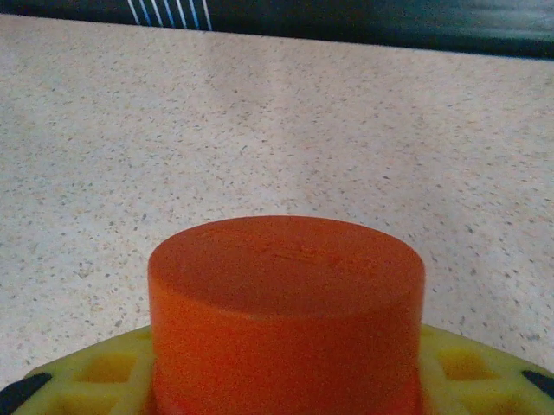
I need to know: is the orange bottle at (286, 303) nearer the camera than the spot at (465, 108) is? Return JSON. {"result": true}
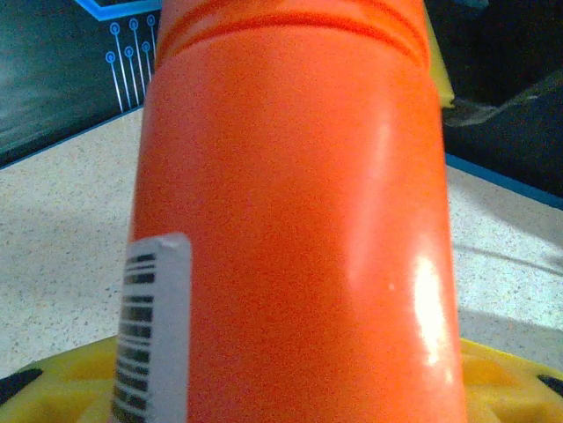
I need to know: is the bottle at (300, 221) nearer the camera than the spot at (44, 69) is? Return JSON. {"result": true}
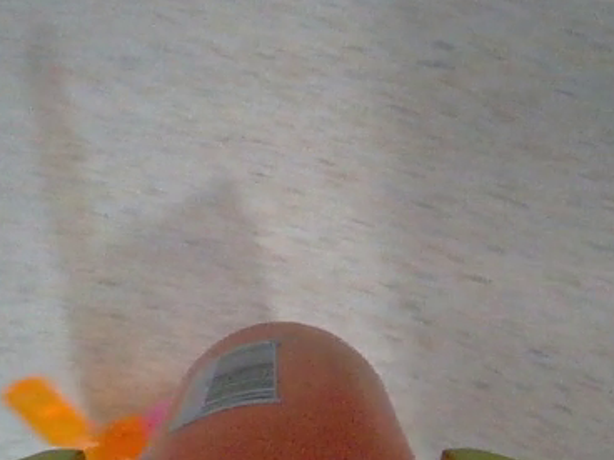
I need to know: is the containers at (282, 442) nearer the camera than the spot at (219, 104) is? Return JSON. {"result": true}
